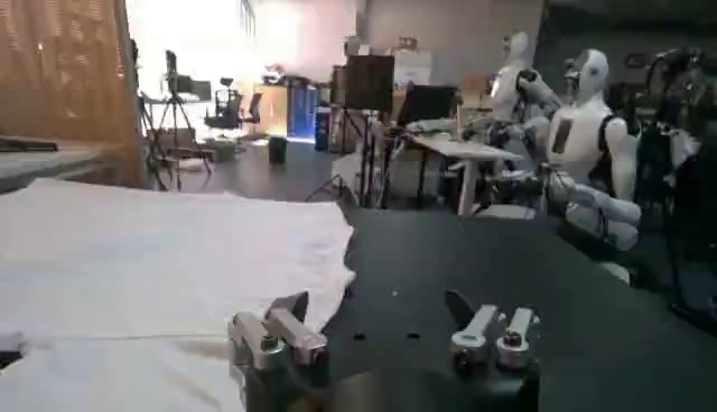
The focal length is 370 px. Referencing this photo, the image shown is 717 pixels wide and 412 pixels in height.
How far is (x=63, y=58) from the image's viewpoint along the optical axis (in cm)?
133.2

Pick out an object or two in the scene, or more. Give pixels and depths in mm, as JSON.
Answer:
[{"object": "shirt", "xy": [157, 258], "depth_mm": 458}]

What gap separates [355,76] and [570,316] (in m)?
2.121

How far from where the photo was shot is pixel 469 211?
180.9 cm

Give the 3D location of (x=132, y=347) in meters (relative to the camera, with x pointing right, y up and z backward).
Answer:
(-0.186, -0.109, -0.297)

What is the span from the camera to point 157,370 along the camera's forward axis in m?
0.277

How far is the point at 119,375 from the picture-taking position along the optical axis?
268 millimetres

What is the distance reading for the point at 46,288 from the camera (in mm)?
372

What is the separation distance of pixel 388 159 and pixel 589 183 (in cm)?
109.8

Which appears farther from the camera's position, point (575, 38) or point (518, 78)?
point (575, 38)

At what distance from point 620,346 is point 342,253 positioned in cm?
32.4

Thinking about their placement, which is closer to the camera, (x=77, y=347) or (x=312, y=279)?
(x=77, y=347)

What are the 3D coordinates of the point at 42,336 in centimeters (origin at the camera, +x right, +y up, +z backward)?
(-26.3, -10.1, -30.1)

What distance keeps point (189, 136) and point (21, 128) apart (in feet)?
12.874

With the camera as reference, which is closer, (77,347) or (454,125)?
(77,347)

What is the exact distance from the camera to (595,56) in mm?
1609

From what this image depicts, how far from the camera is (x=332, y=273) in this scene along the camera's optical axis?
1.467ft

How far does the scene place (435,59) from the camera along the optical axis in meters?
6.900
